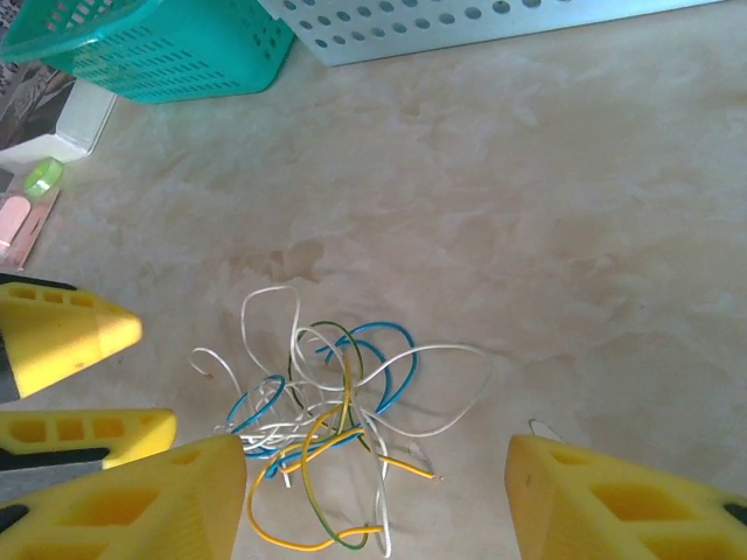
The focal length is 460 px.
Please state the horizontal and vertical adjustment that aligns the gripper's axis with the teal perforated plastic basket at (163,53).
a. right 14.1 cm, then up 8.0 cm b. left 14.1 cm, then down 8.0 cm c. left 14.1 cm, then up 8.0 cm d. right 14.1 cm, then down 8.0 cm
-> c. left 14.1 cm, then up 8.0 cm
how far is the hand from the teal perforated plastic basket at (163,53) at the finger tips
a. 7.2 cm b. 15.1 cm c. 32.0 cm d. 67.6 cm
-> c. 32.0 cm
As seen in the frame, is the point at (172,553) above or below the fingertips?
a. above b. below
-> b. below
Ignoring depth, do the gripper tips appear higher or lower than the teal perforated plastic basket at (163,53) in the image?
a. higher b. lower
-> b. lower
